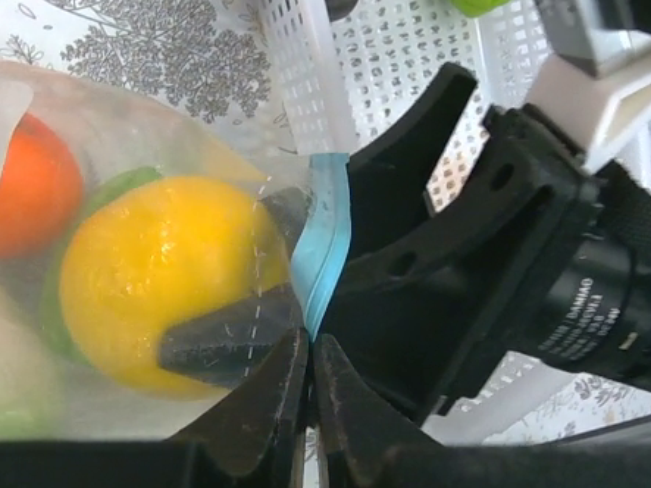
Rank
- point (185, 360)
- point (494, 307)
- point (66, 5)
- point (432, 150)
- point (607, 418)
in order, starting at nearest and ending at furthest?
point (494, 307), point (185, 360), point (432, 150), point (66, 5), point (607, 418)

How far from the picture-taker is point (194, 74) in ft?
1.103

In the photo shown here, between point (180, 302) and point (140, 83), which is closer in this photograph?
point (180, 302)

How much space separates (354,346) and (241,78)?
23.4cm

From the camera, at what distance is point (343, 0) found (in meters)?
0.326

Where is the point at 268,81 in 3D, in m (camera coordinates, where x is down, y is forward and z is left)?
(-0.101, 0.363, 0.036)

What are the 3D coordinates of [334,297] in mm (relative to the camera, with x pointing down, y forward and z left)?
(15, 158, -2)

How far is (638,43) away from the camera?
154 mm

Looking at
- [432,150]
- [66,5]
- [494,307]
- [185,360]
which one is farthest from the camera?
[66,5]

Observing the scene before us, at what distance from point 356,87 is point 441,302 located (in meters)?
0.268

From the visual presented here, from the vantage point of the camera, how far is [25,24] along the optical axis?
286 millimetres

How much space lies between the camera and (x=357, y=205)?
227 mm

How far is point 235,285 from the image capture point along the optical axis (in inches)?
6.95

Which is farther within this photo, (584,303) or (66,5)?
(66,5)

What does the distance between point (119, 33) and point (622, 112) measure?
258mm

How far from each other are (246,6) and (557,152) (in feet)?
0.853

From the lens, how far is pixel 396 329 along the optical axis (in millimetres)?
164

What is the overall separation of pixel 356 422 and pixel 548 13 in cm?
13.9

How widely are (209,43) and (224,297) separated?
21.6 cm

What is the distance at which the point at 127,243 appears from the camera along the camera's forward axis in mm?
177

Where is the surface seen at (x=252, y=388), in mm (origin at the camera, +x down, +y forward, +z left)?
(26, 101, 13)

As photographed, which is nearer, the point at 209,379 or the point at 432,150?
the point at 209,379

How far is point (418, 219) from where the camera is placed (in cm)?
23.4
